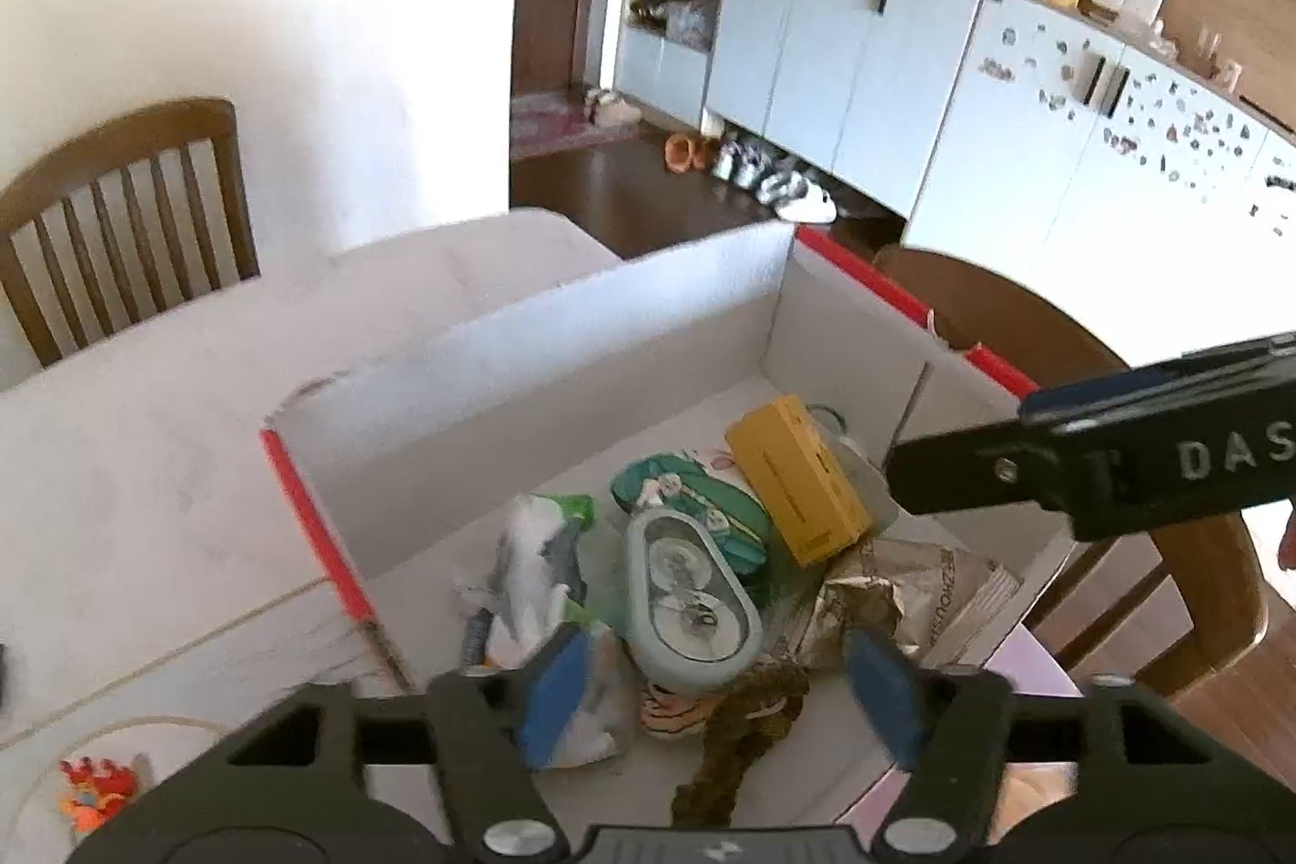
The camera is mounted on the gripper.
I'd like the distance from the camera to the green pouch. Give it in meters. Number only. 0.298
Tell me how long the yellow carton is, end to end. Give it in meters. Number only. 0.072
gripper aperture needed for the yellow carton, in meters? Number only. 0.039
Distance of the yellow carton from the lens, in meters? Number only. 0.294
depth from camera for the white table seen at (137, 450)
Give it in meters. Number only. 0.301
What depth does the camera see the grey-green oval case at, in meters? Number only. 0.258
